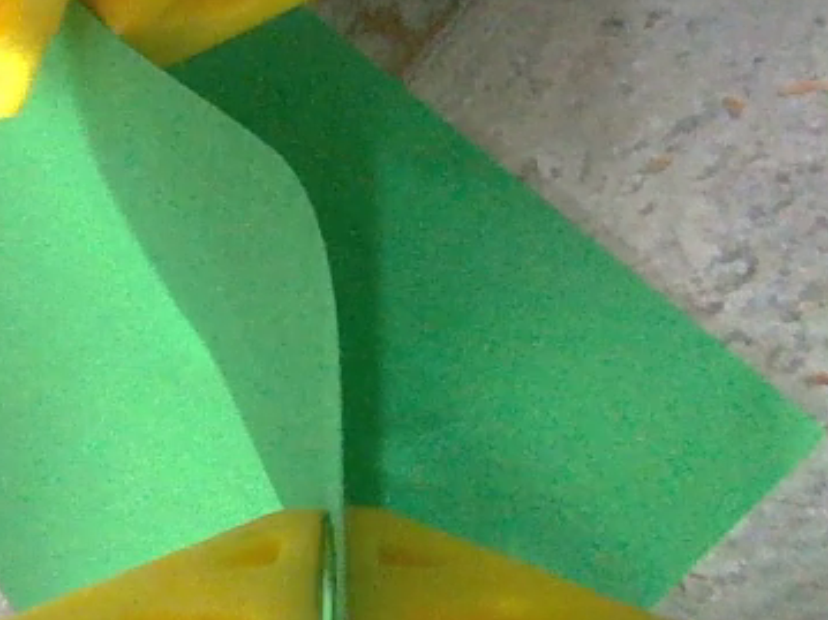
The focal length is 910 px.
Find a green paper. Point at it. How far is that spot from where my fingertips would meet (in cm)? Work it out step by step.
Where the fingertips would meet: pixel (323, 560), depth ≈ 9.3 cm
Green paper: pixel (543, 409), depth ≈ 9.9 cm
Forward = object depth − fingertip depth = 9.9 − 9.3 = 0.6 cm
Right of the fingertips ≈ 2.4 cm
Down from the fingertips ≈ -1.4 cm
Straight-line distance = √(forward² + right² + down²) = √(0.6² + 2.4² + (-1.4)²) = 2.8 cm
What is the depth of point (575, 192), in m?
0.10
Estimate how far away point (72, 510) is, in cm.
13.2
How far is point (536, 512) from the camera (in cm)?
9.9
